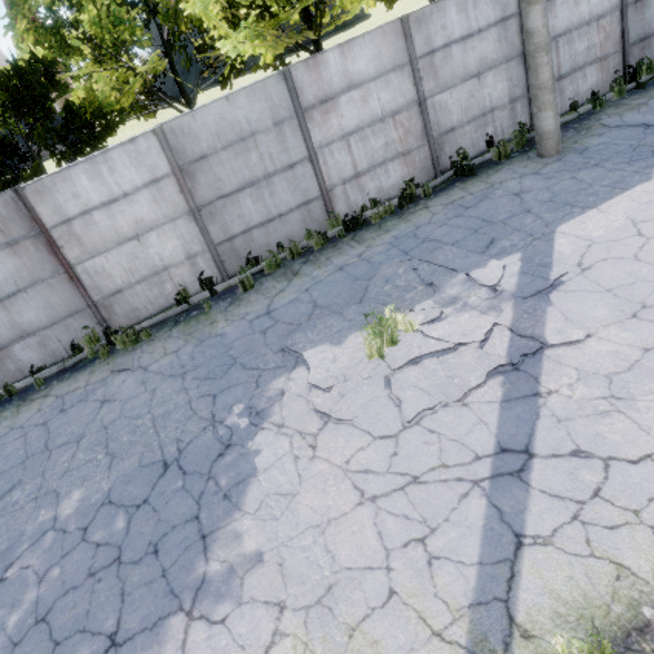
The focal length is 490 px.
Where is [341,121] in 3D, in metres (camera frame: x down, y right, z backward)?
(-4.62, 0.28, -10.79)

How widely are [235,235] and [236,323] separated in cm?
242

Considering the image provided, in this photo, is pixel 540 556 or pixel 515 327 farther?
pixel 515 327

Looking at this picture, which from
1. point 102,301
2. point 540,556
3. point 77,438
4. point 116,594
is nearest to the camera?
point 540,556

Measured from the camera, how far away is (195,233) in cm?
1041

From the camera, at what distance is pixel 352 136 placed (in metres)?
11.0

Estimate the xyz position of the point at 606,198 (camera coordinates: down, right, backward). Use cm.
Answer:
(-231, 482, -921)

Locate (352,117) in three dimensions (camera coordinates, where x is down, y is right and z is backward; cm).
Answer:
(-471, 52, -1086)

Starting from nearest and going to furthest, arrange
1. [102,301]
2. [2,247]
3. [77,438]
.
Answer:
[77,438]
[2,247]
[102,301]

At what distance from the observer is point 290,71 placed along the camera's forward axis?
9699mm

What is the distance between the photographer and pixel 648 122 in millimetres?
11132

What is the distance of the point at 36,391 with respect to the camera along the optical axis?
31.9ft

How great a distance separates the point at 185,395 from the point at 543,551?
5.43 m

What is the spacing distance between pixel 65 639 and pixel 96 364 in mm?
5715

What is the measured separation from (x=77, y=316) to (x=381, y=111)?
26.9ft

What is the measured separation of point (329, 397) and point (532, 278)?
3576 millimetres

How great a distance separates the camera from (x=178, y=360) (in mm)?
9056

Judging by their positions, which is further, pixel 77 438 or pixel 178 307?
pixel 178 307

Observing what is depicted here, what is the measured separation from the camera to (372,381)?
23.0ft

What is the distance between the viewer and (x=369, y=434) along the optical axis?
6.33m

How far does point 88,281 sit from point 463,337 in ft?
24.7

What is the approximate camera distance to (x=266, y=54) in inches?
489

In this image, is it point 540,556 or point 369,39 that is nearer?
point 540,556
